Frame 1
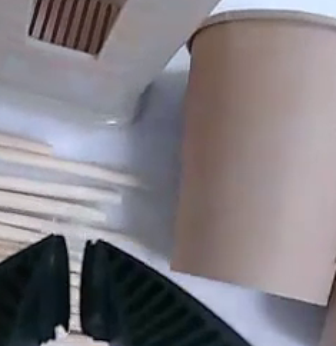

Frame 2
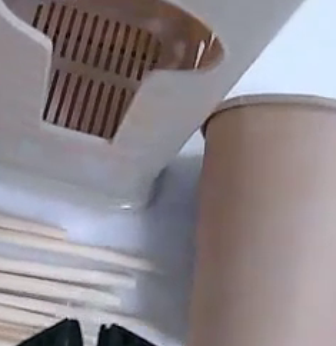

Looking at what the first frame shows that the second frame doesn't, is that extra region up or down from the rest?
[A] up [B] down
B

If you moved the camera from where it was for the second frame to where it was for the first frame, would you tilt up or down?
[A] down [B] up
A

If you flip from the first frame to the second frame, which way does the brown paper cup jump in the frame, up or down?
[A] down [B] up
A

